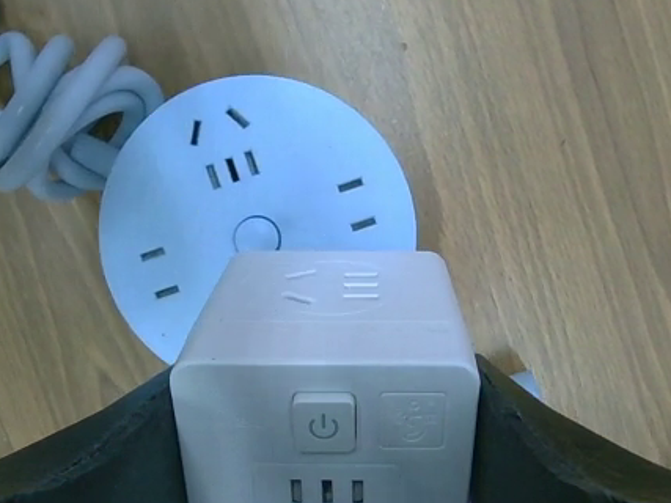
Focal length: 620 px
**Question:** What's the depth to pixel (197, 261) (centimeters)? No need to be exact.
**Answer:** 20 centimeters

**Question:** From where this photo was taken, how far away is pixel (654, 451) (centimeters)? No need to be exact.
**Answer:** 22 centimeters

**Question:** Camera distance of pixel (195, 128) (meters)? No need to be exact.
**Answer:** 0.19 meters

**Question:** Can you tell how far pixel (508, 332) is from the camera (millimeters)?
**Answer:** 224 millimeters

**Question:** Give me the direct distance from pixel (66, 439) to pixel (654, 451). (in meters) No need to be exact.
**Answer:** 0.21 meters

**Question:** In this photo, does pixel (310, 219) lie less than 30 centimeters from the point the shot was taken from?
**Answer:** yes

